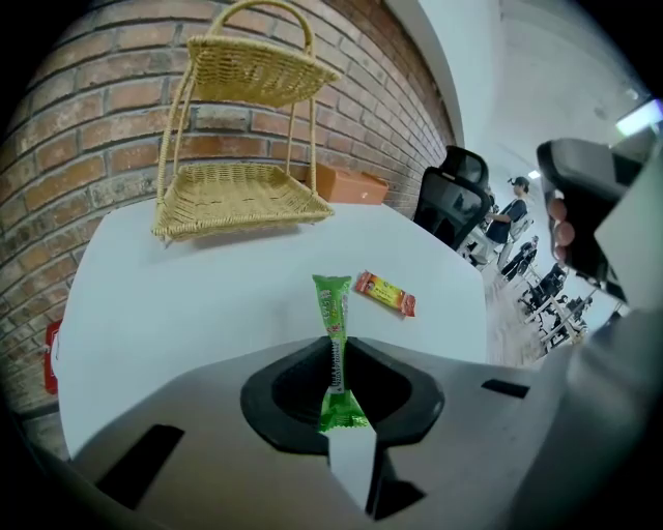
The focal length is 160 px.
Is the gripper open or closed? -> The gripper is closed on a packet.
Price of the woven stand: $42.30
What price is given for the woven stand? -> $42.30
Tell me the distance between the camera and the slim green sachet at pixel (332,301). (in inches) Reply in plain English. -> 4.5 in, roughly.
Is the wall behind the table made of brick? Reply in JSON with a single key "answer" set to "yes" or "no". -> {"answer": "yes"}
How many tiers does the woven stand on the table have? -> It has two tiers.
